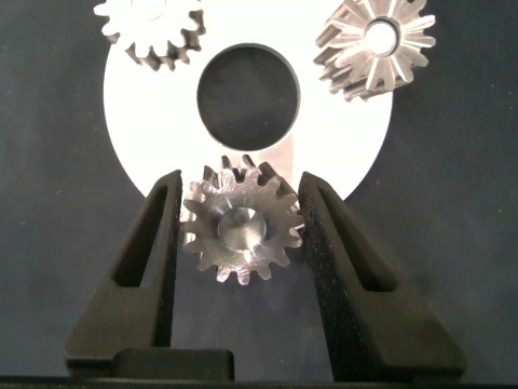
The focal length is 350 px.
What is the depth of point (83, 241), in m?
0.184
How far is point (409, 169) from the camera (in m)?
0.178
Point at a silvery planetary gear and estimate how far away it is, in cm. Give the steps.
Location: (243, 225)
Edge pixels: (191, 191), (285, 253)
Size in the image = √((285 - 191)² + (253 - 191)²) = 113 px
Real size ≈ 3.8 cm
Depth = focal length × real size / size in the image = 350 × 3.8 / 113 = 11.8 cm
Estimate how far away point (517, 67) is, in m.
0.171
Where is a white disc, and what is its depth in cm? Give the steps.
Location: (163, 142)
Edge pixels: (104, 98), (392, 98)
Size in the image = 392 - 104 = 288 px
Real size ≈ 13.7 cm
Depth = focal length × real size / size in the image = 350 × 13.7 / 288 = 16.6 cm
